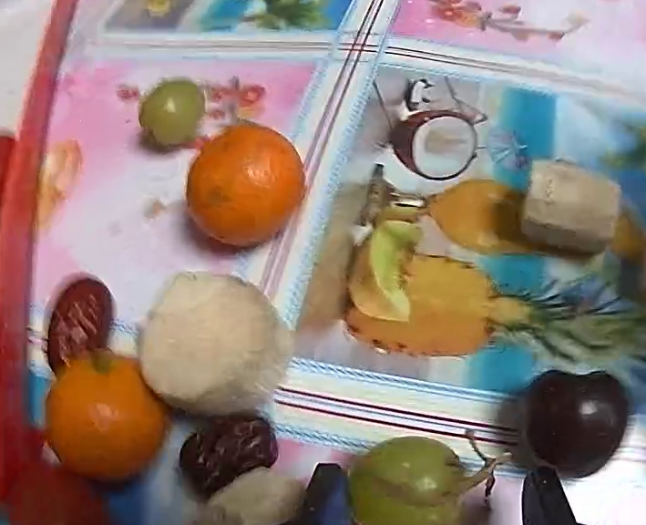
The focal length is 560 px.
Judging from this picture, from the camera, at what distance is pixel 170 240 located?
0.18 m

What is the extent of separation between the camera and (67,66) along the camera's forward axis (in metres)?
0.24

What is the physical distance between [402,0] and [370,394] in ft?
0.59

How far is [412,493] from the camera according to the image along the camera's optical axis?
11.0 cm

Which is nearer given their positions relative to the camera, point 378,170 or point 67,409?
point 67,409

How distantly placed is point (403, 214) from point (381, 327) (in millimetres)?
39

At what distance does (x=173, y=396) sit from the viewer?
0.12 metres

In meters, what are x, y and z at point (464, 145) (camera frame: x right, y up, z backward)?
(0.047, 0.041, -0.184)

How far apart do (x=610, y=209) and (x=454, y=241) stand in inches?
1.86

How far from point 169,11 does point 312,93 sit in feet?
0.35

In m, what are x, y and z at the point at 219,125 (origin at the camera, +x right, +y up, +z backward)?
(-0.040, 0.051, -0.205)

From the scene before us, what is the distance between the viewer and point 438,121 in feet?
0.63

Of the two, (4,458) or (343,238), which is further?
(343,238)

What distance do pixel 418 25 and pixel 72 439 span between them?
200mm

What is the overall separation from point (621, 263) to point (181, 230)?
0.14 m

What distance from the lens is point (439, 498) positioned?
110mm

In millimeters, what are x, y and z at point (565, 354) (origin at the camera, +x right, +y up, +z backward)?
(66, -24, -142)

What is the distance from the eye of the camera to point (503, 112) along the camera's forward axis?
190mm

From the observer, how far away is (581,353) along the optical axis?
0.14 metres

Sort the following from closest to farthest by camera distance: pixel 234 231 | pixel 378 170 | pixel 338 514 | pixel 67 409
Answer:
pixel 338 514, pixel 67 409, pixel 234 231, pixel 378 170

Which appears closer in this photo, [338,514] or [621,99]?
[338,514]

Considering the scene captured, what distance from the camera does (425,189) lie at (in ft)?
0.58

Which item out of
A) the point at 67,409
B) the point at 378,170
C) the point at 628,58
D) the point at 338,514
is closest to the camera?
the point at 338,514
